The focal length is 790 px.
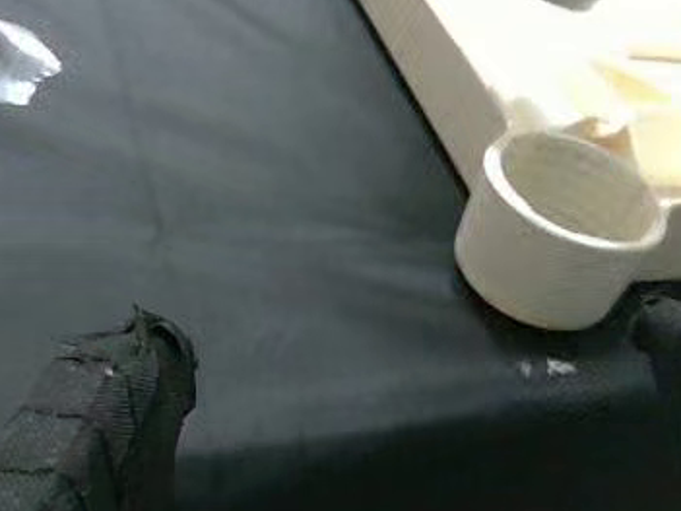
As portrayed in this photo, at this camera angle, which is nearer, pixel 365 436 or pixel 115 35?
pixel 365 436

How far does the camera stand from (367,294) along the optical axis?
240mm

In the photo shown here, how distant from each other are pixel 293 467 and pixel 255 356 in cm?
3.3

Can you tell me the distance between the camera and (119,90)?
0.29 meters

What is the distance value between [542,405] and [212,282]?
0.10m

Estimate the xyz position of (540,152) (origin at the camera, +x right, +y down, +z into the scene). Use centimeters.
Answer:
(6.4, -3.3, 25.3)

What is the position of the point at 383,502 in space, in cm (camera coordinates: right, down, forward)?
(1.1, 6.5, 20.6)

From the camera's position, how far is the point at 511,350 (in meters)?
0.23

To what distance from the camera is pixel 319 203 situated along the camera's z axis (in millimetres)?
270

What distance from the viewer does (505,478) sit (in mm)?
218

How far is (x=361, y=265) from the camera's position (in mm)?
250

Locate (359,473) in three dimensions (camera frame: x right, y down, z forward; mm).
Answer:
(5, 55, 200)

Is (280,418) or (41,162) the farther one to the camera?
(41,162)

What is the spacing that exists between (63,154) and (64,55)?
64 millimetres

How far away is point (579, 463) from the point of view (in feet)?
0.74

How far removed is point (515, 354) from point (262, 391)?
0.256 ft

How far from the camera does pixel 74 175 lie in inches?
9.86

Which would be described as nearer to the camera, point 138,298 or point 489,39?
point 138,298

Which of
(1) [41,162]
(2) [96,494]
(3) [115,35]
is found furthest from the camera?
(3) [115,35]

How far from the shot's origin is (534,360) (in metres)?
0.23

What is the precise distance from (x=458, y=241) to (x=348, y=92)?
0.349ft

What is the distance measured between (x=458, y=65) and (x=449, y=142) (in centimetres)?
2.9

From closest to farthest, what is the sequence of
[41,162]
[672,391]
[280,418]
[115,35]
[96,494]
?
[96,494]
[672,391]
[280,418]
[41,162]
[115,35]
